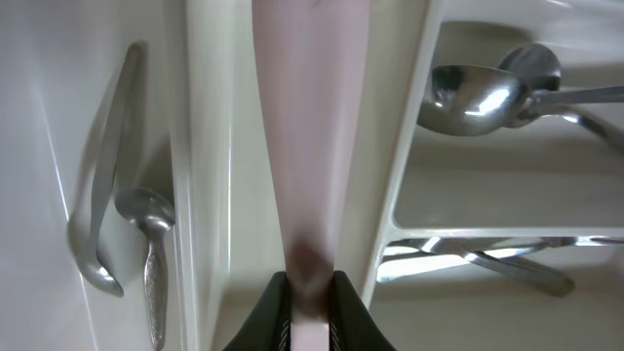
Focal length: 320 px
Q1. Guess how far the spot at [103, 320] is from the lens. Round it.
A1. Around 19cm

Q2. Which sits closer to the camera, the spot at [217, 164] or the spot at [33, 326], in this frame?
A2. The spot at [217, 164]

Q3. So how far away from us is the spot at [482, 243] in this picture? Round it.
A3. Around 21cm

